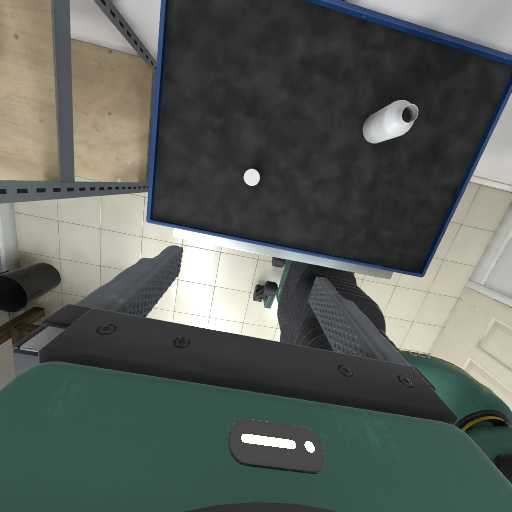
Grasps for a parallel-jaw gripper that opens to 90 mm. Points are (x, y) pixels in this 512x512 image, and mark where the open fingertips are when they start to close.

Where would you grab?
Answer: [[240, 170], [262, 184]]

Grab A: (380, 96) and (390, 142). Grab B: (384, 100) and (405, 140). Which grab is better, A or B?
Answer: B

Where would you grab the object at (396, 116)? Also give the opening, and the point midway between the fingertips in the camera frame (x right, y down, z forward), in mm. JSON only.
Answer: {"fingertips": [[390, 96], [399, 143]], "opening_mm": 77, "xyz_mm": [244, -238, 390]}

